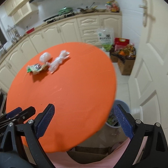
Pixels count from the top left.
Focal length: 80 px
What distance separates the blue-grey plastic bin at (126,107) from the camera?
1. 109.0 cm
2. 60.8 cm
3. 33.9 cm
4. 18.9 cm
2
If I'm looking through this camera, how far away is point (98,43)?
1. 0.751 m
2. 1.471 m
2
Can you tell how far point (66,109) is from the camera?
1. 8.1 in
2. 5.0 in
1
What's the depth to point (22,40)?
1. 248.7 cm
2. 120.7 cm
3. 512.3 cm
2
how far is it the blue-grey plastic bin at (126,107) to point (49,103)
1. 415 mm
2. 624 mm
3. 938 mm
2
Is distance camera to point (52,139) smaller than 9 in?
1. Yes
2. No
1
